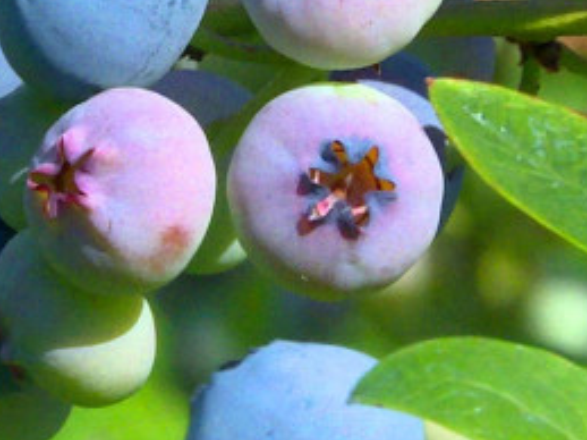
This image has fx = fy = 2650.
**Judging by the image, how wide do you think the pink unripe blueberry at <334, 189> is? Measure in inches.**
approximately 0.6 inches

